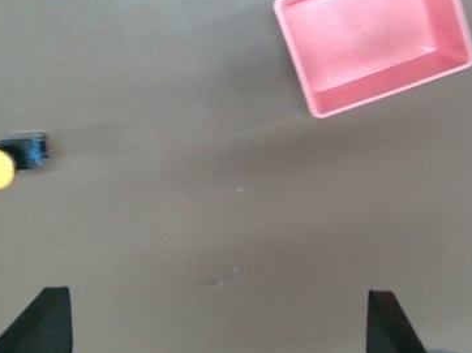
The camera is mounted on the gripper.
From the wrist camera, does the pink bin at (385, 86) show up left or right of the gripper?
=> right
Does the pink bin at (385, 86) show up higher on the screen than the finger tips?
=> Yes.
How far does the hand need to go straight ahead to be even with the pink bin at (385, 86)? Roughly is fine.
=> Something like 29 centimeters.
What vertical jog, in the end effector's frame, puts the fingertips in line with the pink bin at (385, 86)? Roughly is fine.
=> It's 6 centimeters up in the gripper's frame.
